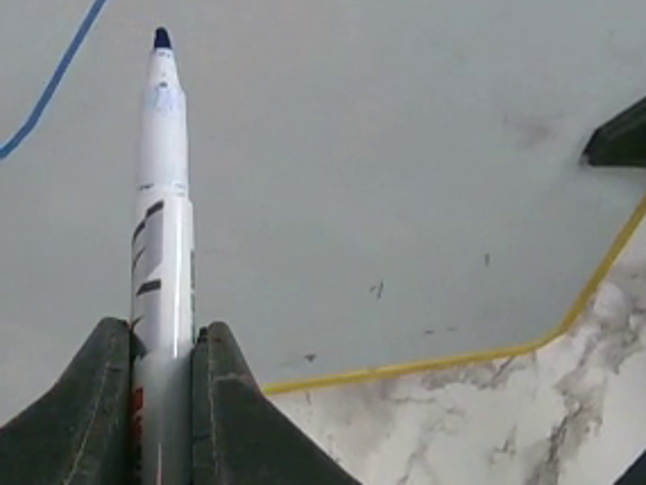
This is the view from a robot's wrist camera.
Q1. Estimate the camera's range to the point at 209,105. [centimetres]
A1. 23.8

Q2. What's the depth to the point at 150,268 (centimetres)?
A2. 13.3

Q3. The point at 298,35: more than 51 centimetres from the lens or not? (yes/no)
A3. no

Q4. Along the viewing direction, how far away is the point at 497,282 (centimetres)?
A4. 35.7

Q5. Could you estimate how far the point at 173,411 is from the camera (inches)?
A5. 4.6

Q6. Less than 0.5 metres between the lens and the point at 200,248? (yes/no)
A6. yes

